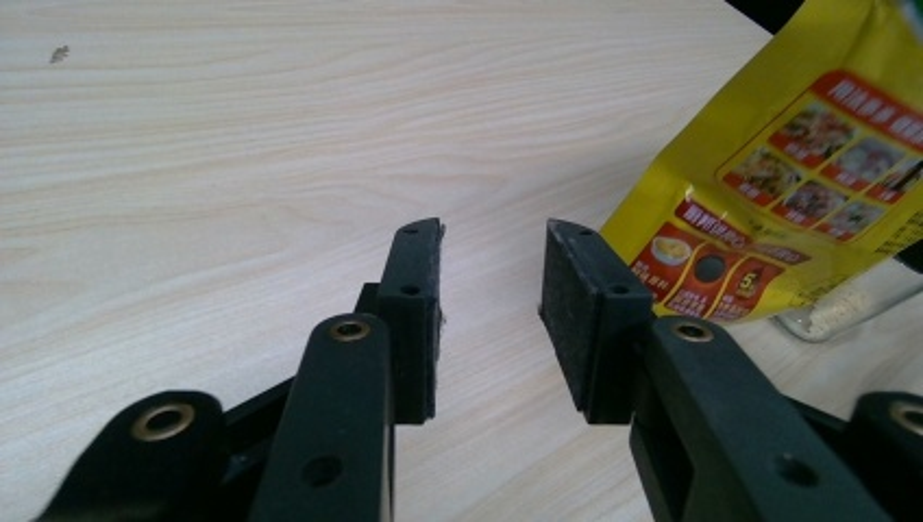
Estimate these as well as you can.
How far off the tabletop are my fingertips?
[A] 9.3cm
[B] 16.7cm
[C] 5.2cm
A
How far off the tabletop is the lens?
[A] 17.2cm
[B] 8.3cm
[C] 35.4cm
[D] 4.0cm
A
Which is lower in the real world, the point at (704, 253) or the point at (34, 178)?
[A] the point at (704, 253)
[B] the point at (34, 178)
B
